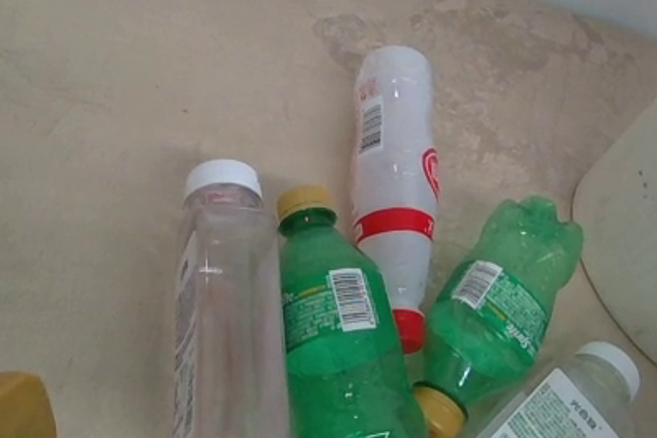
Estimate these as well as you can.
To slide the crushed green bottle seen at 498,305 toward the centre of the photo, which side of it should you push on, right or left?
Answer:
right
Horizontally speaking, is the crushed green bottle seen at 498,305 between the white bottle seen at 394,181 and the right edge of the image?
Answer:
yes
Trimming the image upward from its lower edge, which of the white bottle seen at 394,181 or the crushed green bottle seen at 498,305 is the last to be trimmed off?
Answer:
the white bottle
